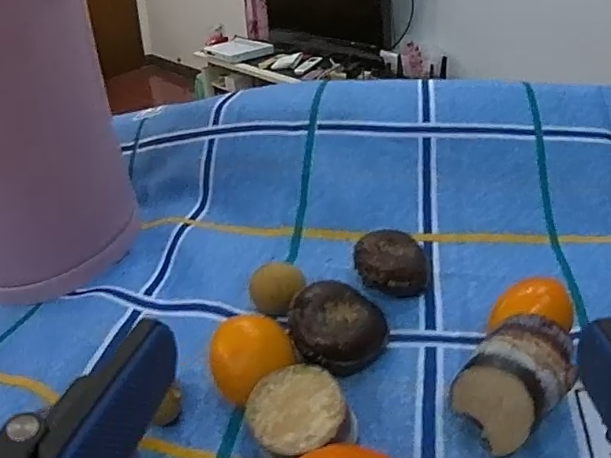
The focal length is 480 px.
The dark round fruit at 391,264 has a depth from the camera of 239 mm.
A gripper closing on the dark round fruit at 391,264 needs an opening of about 38 mm.
